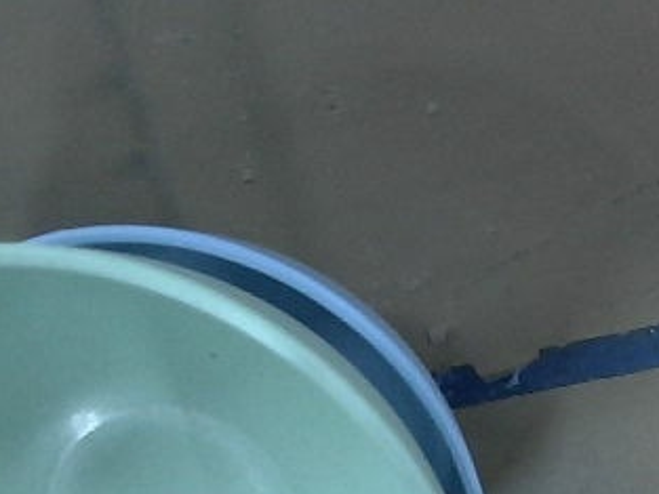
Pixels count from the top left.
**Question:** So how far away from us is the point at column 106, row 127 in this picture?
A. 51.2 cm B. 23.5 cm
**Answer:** B

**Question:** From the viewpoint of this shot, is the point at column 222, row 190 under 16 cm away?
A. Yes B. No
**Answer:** B

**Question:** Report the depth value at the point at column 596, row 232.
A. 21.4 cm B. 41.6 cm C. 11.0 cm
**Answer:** A

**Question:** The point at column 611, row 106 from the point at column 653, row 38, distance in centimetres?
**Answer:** 1.6 cm.

